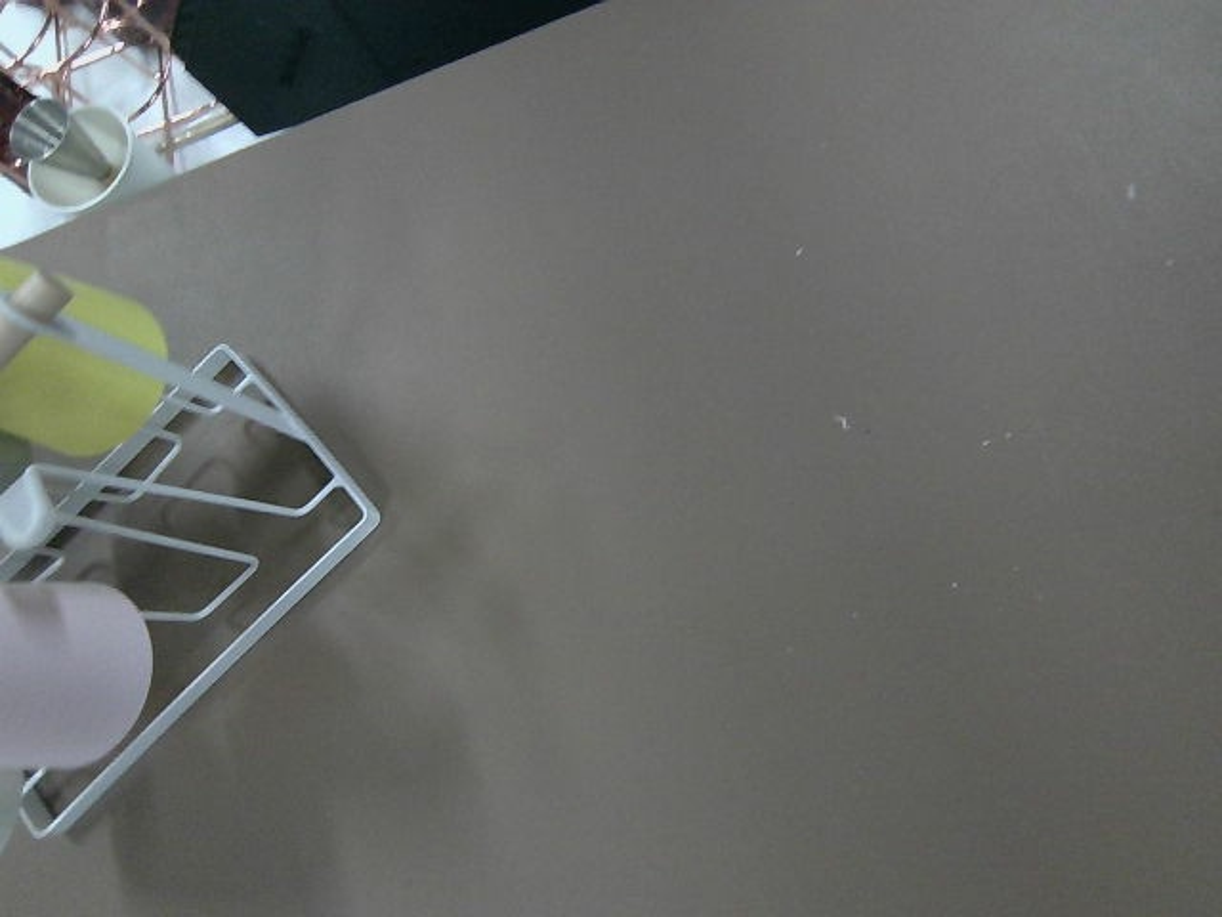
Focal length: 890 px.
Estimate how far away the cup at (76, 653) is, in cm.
33.9
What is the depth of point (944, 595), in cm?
37.2
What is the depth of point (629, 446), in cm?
41.6
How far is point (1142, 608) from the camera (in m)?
0.35
